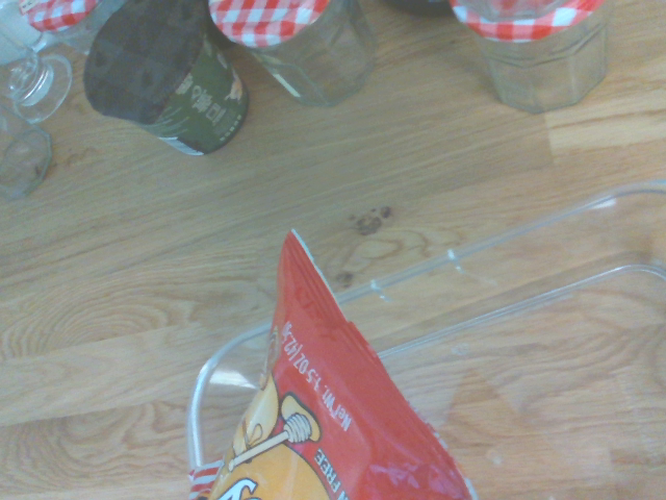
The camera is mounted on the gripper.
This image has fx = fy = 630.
Which one is closer to the lens, the dark green tumbler near <168, 78> or the surface at <521, 456>, in this image?
surface at <521, 456>

